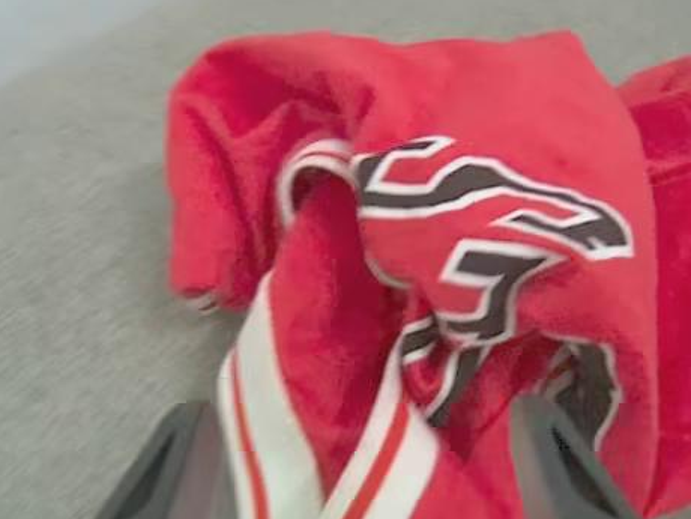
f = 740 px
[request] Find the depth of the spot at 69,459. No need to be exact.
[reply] 213mm.
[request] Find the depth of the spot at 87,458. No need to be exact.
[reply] 212mm.
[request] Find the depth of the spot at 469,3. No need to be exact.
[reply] 390mm.
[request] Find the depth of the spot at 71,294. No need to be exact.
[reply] 258mm.
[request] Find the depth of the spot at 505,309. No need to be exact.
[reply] 148mm.
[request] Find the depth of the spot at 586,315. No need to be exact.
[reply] 144mm.
